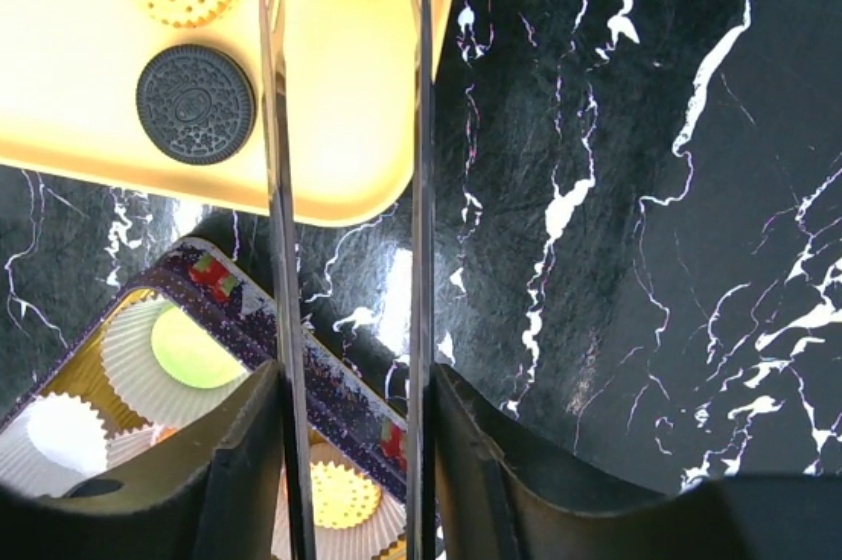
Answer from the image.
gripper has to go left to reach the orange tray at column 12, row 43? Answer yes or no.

yes

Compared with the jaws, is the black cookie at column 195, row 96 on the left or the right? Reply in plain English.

With the gripper as reference, the black cookie at column 195, row 96 sits to the left.

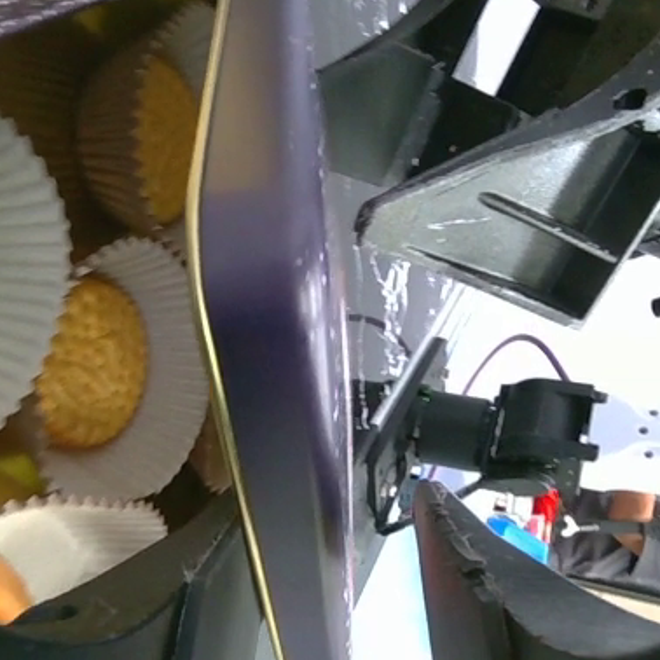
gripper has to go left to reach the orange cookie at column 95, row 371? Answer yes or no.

yes

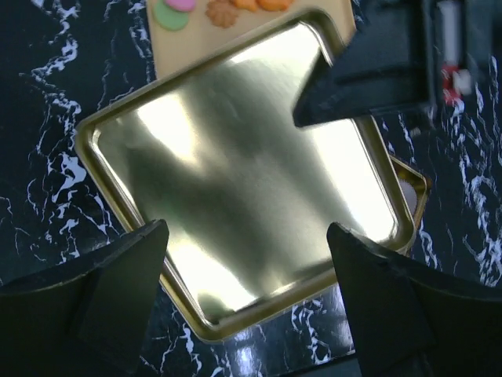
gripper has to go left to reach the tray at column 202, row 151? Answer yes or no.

yes

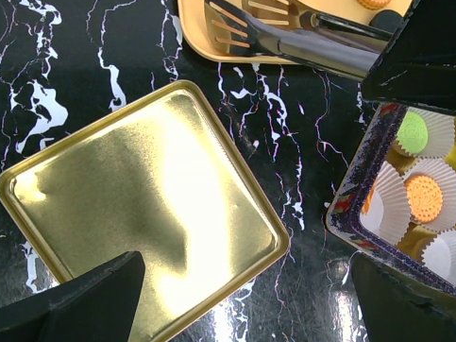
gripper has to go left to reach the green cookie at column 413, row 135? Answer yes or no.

no

